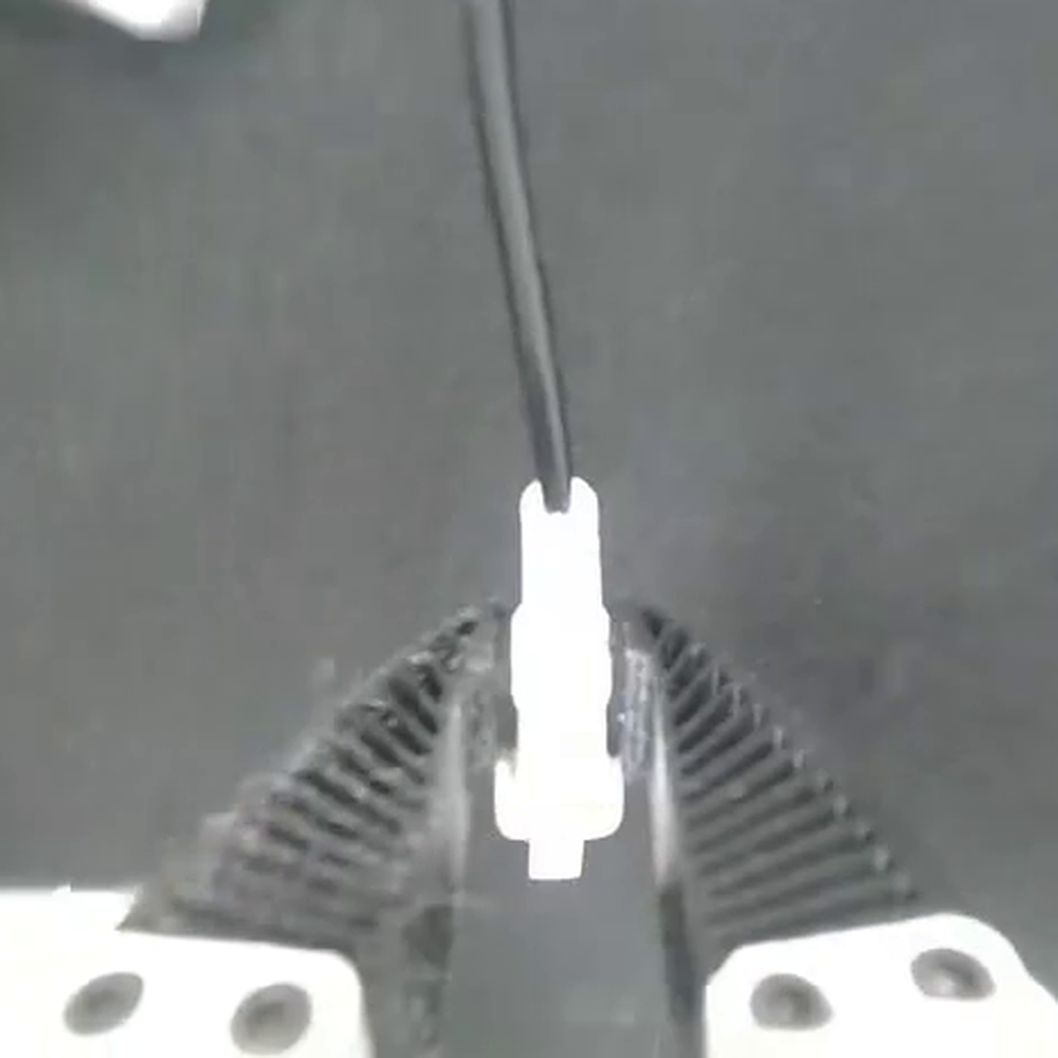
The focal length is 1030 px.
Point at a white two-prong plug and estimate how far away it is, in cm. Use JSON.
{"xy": [557, 704], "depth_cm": 12.1}
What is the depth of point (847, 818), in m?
0.09
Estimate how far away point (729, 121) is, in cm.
18.1
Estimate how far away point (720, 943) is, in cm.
8.1
